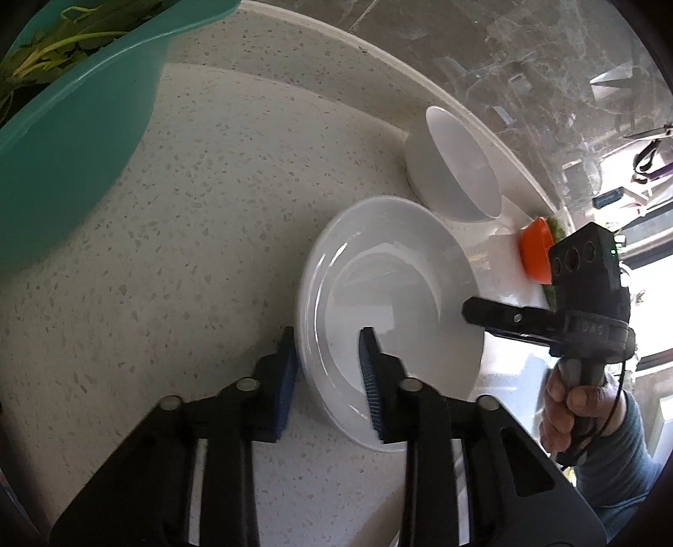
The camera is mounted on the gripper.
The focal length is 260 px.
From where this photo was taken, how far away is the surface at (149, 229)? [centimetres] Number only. 10.0
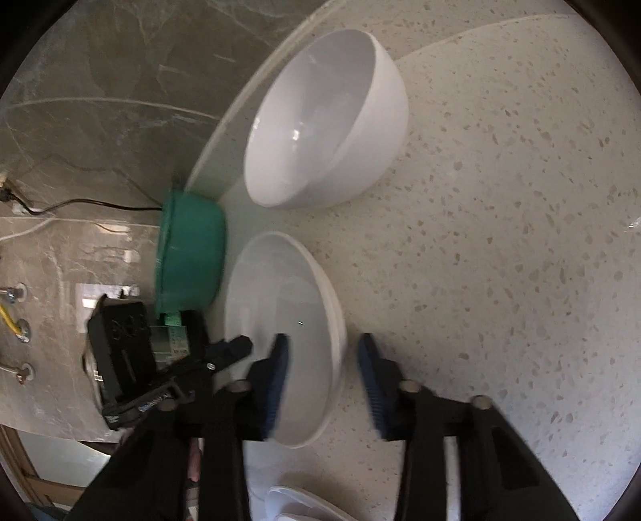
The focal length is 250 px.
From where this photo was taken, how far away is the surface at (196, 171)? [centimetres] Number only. 31.0
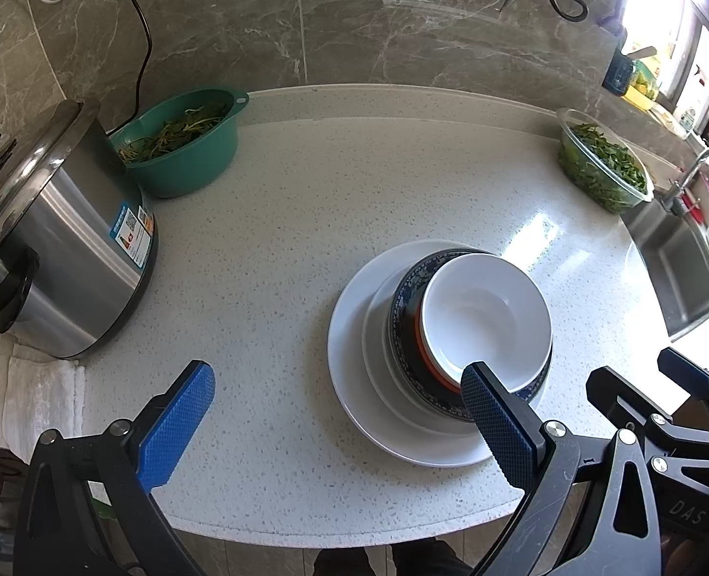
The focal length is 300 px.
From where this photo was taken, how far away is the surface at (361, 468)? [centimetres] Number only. 20.0
